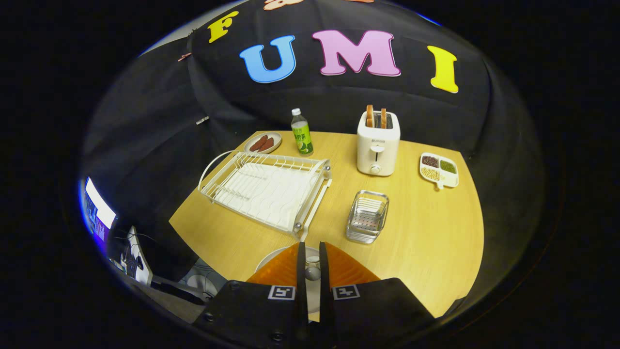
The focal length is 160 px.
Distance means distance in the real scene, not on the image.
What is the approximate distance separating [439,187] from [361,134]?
29.2cm

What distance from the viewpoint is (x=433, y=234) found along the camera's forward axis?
0.28m

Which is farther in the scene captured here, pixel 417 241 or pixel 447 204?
pixel 447 204

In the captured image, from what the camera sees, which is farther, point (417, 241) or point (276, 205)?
point (276, 205)

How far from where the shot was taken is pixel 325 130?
0.77 metres

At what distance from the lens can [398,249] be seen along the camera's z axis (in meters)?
0.28

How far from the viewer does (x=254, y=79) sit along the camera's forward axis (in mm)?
614

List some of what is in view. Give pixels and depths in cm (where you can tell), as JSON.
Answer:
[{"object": "small metal basket", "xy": [367, 216], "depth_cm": 35.7}, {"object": "white toaster", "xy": [378, 143], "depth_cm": 38.0}, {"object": "pale spoon", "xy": [312, 272]}, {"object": "white plate", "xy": [313, 294]}, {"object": "green bottle", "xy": [301, 132], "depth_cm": 52.3}, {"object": "wooden table", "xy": [436, 232], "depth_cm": 27.9}]

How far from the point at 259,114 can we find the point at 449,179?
0.97m

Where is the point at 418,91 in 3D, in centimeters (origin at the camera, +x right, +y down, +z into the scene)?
(43.9, -43.3, 45.4)

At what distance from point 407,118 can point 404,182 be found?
15.54 inches

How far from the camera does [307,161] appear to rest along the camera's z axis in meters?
0.47

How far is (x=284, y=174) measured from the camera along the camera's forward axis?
0.53 meters

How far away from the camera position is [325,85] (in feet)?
1.89

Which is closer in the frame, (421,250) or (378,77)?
(421,250)

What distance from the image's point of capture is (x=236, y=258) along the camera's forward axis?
32.7 cm

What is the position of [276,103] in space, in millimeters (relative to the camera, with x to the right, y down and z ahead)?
(-197, -463, 716)

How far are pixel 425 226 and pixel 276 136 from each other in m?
0.74
